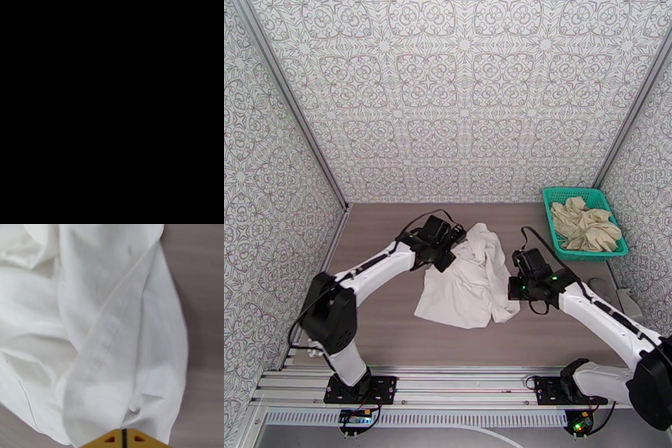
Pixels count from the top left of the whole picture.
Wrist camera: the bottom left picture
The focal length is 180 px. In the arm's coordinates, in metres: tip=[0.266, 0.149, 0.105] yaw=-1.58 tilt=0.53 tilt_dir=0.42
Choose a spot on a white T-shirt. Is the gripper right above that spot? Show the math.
White T-shirt: at (98, 344)
Where the gripper would land: (151, 396)
Offset right in the picture ≈ -0.044 m
Offset up in the picture ≈ 0.052 m
Picture right, in the arm's axes = (cos(yaw), sin(yaw)) = (cos(-1.58), sin(-1.58)) = (-0.009, -1.000)
Picture up, in the arm's axes = (-sin(yaw), cos(yaw)) = (1.000, -0.009)
Move = offset right · picture right + offset up · picture up = -0.044 · (-0.009, -1.000) + 0.052 · (1.000, -0.009) = (0.052, 0.044) m
Target = tip + move = (0.266, 0.149) + (0.052, 0.044) = (0.318, 0.193) m
Distance to move = √(0.052² + 0.044²) = 0.068 m
Lined up (within 0.02 m)? 0.068 ≥ 0.02, so no
